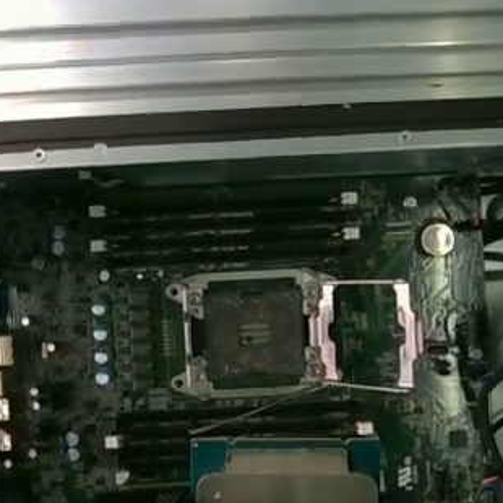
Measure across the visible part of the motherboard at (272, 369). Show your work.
True size ≈ 27.6 cm
Opposite edges: (9, 379), (467, 362)
Size in the image = √((467 - 9)² + (379 - 362)²) = 458 px
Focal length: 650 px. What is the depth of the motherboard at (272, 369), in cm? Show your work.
Depth = focal length × true size / size in the image = 650 × 27.6 / 458 = 39.2 cm
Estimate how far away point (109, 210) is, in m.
0.381
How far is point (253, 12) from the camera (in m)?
0.413
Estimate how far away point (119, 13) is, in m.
0.411
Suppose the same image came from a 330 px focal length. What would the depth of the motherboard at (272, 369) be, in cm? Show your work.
Depth = focal length × true size / size in the image = 330 × 27.6 / 458 = 19.9 cm
